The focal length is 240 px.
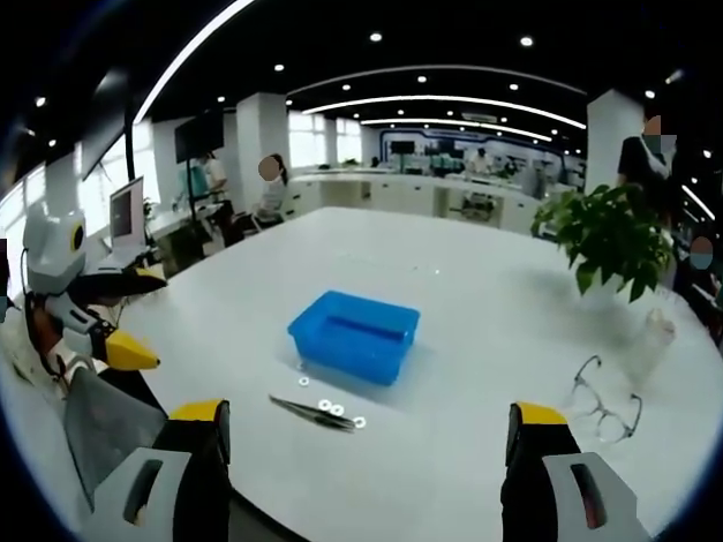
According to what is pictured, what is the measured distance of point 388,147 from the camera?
228.62 inches

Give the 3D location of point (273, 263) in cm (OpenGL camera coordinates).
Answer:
(-24.9, 2.3, -66.5)

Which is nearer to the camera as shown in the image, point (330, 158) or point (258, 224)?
point (258, 224)

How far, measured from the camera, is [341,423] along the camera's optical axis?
25.0 cm

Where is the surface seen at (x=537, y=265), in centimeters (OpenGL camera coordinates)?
(55.8, 2.7, -63.0)

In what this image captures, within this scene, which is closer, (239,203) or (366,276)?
(366,276)

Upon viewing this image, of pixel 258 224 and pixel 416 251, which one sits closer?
pixel 416 251

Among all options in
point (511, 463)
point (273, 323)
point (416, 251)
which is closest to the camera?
point (511, 463)

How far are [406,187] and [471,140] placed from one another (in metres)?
3.807

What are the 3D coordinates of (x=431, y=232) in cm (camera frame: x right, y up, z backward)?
(26.1, 14.6, -87.8)

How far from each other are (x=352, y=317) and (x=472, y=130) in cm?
613.8

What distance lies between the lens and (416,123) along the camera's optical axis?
5.316 meters

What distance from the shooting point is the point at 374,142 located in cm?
586.5

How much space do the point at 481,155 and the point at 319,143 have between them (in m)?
3.925

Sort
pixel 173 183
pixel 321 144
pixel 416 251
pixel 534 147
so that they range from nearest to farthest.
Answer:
pixel 416 251 < pixel 173 183 < pixel 534 147 < pixel 321 144

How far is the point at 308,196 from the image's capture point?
3443 mm

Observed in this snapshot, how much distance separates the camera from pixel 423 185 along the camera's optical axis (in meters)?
2.539

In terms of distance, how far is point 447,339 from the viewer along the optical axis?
37.6 cm

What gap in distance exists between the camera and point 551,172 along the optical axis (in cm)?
382.1

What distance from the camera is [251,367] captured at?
329 millimetres

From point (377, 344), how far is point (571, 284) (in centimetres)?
61.7

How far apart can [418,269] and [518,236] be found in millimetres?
607

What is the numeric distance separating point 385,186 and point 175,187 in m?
3.576
